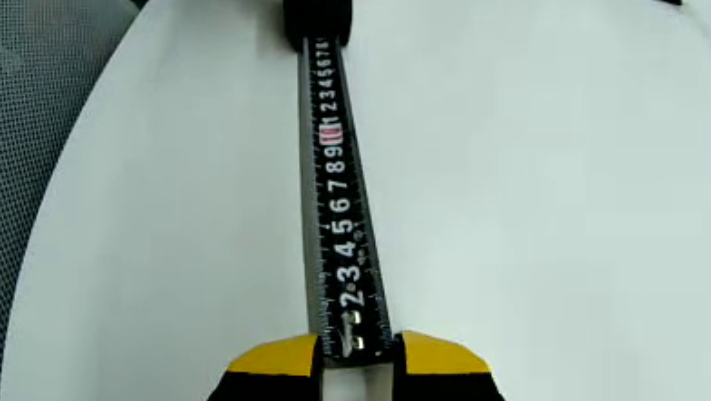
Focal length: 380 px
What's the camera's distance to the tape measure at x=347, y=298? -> That's 12.5 centimetres.
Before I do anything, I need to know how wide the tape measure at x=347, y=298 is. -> 2.6 centimetres
